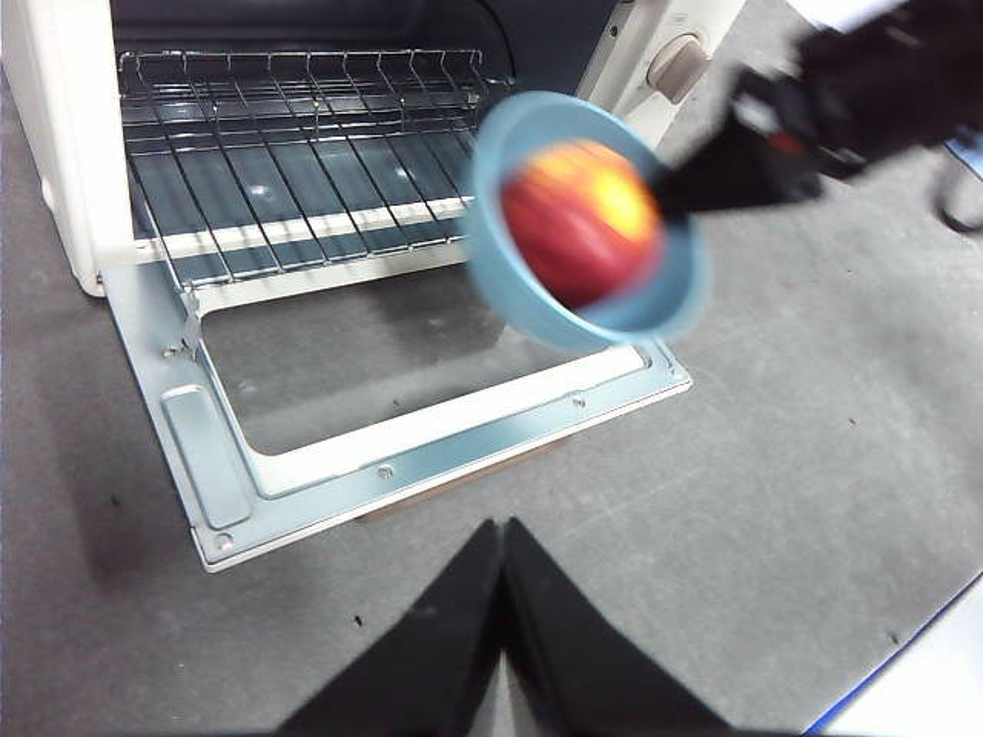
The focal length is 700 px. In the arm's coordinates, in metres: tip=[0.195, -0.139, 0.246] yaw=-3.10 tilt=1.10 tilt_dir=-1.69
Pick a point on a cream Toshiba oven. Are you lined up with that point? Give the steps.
Cream Toshiba oven: pixel (248, 157)
Going straight down, the gripper lands: below the image
Gap right in the image ~ -0.117 m
Gap up in the image ~ 0.341 m
Image right, in the arm's axes = (cos(yaw), sin(yaw)) = (cos(-3.10), sin(-3.10)) = (-0.999, -0.042)
Image up, in the arm's axes = (-sin(yaw), cos(yaw)) = (0.042, -0.999)
Move = gap right * image right + gap up * image up = -0.117 * (-0.999, -0.042) + 0.341 * (0.042, -0.999) = (0.131, -0.336) m
Goal = tip + move = (0.195, -0.139) + (0.131, -0.336) = (0.326, -0.475) m
Length of the move = sqrt(0.131**2 + (-0.336)**2) = 0.361 m
Lined up (within 0.02 m)? 0.361 >= 0.02, so no
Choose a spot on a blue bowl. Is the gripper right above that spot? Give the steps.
Blue bowl: pixel (530, 122)
Going straight down, the gripper lands: below the image
Gap right in the image ~ 0.028 m
Gap up in the image ~ 0.237 m
Image right, in the arm's axes = (cos(yaw), sin(yaw)) = (cos(-3.10), sin(-3.10)) = (-0.999, -0.042)
Image up, in the arm's axes = (-sin(yaw), cos(yaw)) = (0.042, -0.999)
Move = gap right * image right + gap up * image up = 0.028 * (-0.999, -0.042) + 0.237 * (0.042, -0.999) = (-0.018, -0.238) m
Goal = tip + move = (0.195, -0.139) + (-0.018, -0.238) = (0.177, -0.377) m
Length of the move = sqrt((-0.018)**2 + (-0.238)**2) = 0.239 m
Lined up (within 0.02 m)? 0.239 >= 0.02, so no
